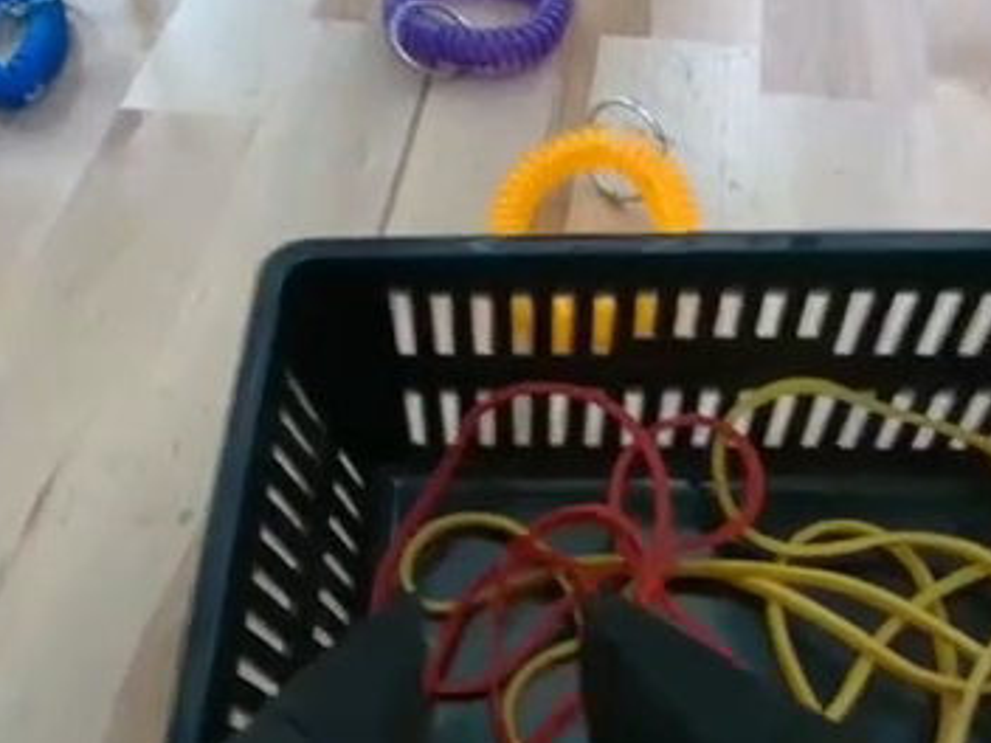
Query: Tell me how to nudge the arm so it's aiming right at the purple coil. Write numbers in words.
Result: Left: zero inches and up: three inches
Query: What's the along-axis gap between the gripper tips and the purple coil? Write numbers in words.
Result: Seven inches
